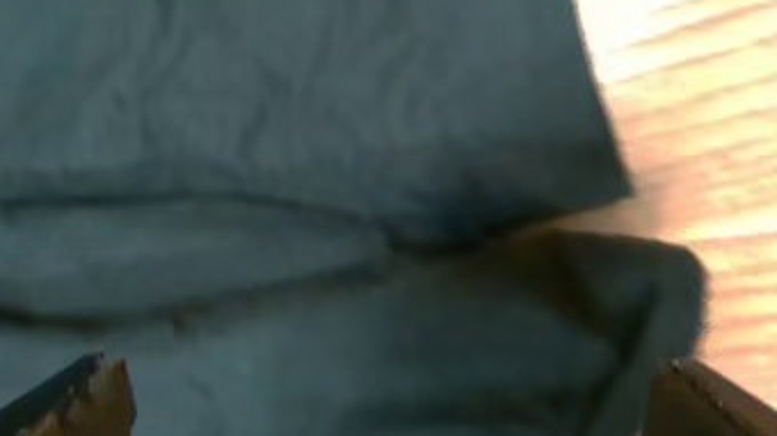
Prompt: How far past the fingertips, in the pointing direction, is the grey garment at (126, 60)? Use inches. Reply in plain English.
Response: Still 6.6 inches.

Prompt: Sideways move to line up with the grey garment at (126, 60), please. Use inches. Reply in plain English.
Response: 3.5 inches to the left or so.

